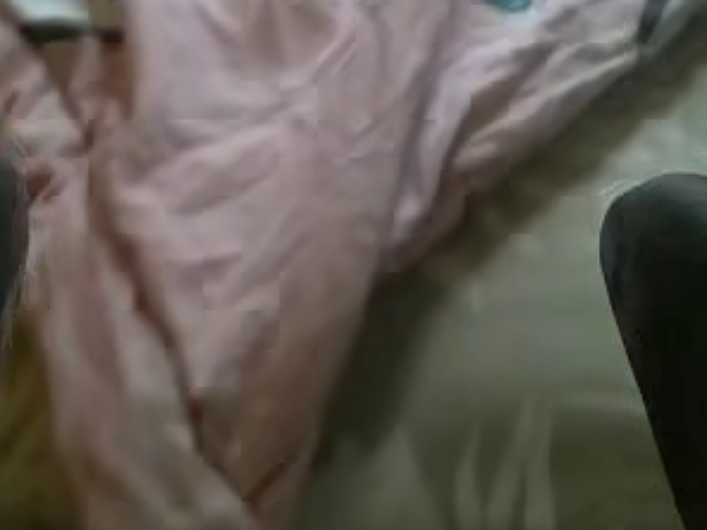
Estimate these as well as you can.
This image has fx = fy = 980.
Along the camera's viewing axis, point column 459, row 75 is 38 centimetres out.
Along the camera's viewing axis, point column 311, row 139 is 35 centimetres out.
Along the camera's viewing axis, point column 388, row 247 is 33 centimetres out.
